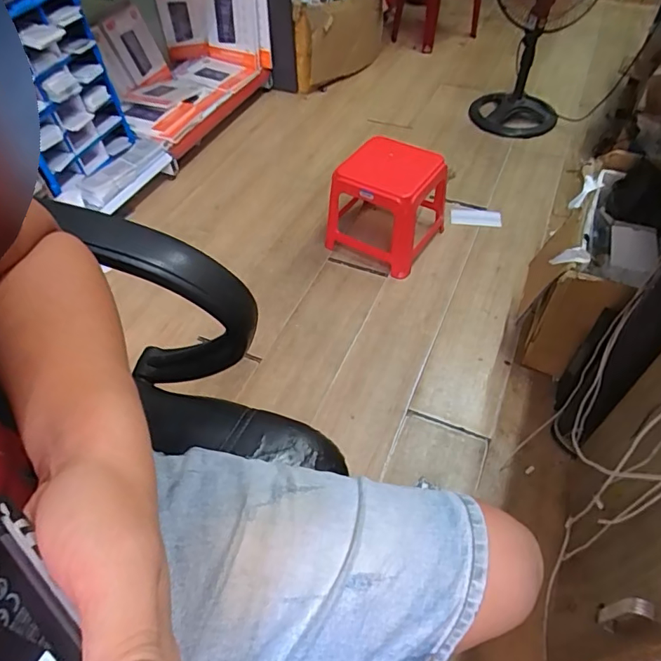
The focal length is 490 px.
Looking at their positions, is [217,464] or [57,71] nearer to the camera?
[217,464]

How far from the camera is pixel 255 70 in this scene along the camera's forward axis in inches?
74.03

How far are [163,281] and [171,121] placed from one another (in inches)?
56.10

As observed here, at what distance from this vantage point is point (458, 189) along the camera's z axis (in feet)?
5.137

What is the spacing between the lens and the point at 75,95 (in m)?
1.342

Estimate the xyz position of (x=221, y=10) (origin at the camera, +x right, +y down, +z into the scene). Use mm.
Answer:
(-421, -1235, 1872)

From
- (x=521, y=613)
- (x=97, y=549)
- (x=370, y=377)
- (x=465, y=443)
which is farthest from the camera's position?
(x=370, y=377)

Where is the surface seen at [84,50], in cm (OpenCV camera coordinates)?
(-68.8, -78.4, 135.9)

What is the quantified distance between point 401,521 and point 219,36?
7.007 feet

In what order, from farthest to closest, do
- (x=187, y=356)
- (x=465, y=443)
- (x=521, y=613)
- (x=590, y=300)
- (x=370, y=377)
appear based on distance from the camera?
(x=370, y=377)
(x=465, y=443)
(x=590, y=300)
(x=187, y=356)
(x=521, y=613)

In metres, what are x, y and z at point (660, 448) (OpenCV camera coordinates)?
(0.365, 0.130, 0.536)

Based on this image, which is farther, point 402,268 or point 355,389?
point 402,268

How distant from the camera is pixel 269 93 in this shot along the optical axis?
6.600 feet

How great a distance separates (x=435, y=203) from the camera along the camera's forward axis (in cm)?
139.3

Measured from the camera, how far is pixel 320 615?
356 millimetres

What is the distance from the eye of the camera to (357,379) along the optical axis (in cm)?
114.3

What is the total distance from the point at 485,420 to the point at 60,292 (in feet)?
3.075

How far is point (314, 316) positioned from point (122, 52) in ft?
4.284

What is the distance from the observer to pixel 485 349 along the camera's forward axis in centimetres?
118.3

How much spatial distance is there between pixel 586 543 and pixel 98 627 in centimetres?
76.8

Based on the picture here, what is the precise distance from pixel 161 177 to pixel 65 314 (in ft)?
4.831

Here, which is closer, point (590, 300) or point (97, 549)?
point (97, 549)

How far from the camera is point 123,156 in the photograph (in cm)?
153.1
